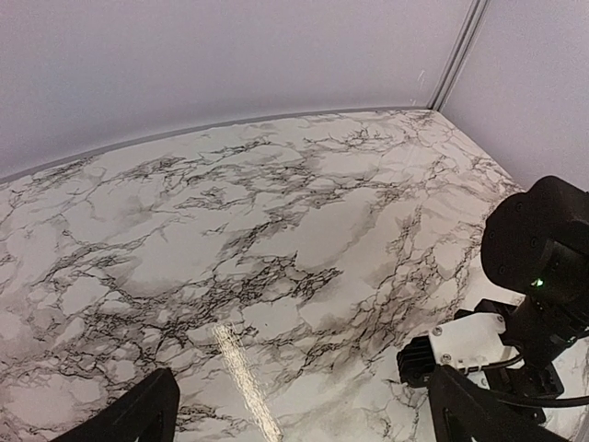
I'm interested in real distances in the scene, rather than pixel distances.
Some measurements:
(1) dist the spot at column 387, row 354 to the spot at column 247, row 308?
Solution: 6.1 inches
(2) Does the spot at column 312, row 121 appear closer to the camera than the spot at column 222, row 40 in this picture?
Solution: no
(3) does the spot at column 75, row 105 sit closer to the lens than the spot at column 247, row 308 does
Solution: no
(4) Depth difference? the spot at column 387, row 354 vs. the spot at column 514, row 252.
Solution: 5.8 inches
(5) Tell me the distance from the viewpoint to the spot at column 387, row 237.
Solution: 16.0 inches
